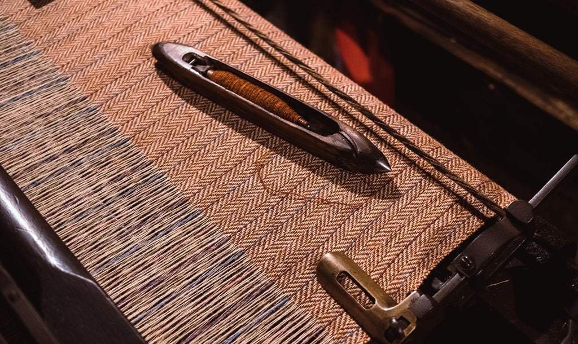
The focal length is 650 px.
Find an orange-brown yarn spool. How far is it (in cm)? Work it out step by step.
Position in the image: (255, 96)
Edges: (208, 70), (309, 124)
Size in pixels = √((309 - 208)² + (124 - 70)²) = 115 px
Actual size ≈ 14.5 cm
Depth = focal length × actual size / size in pixels = 650 × 14.5 / 115 = 82.0 cm
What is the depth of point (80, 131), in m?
0.86
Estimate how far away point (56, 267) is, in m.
0.63
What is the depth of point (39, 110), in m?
0.88
